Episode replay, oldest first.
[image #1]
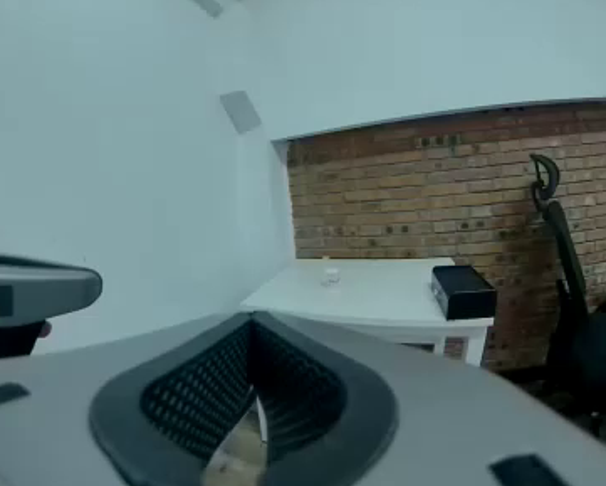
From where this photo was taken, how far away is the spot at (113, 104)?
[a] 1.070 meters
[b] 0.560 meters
[b] 0.560 meters
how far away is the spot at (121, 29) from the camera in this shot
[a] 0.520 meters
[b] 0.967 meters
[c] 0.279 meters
[a] 0.520 meters
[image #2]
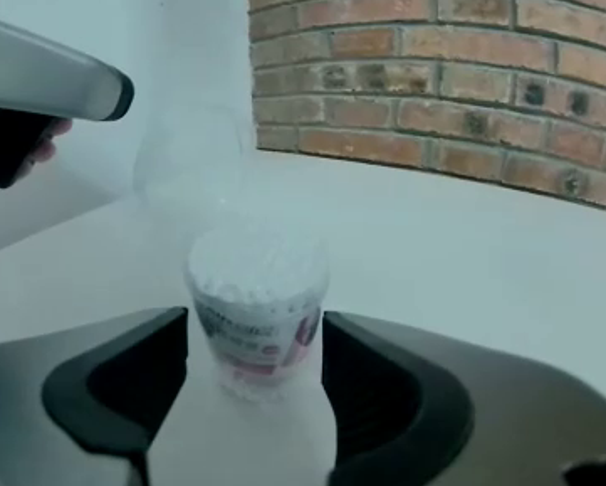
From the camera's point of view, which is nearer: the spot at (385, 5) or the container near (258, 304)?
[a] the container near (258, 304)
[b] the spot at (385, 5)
[a] the container near (258, 304)
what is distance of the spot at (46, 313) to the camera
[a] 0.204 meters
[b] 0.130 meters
[b] 0.130 meters
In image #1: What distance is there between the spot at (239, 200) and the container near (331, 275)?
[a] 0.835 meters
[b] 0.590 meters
[b] 0.590 meters
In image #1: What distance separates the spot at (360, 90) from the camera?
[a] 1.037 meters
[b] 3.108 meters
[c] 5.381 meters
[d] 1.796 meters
[a] 1.037 meters
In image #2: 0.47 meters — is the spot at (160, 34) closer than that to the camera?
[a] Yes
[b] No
[a] Yes
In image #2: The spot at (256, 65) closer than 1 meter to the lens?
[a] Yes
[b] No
[a] Yes
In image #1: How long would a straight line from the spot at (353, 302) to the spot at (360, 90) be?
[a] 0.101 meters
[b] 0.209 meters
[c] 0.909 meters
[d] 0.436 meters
[c] 0.909 meters
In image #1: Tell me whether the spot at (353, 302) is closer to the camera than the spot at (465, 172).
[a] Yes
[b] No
[a] Yes
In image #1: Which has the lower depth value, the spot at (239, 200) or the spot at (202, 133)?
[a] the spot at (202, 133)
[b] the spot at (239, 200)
[a] the spot at (202, 133)
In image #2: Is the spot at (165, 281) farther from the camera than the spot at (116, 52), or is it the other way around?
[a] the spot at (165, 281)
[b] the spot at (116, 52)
[b] the spot at (116, 52)
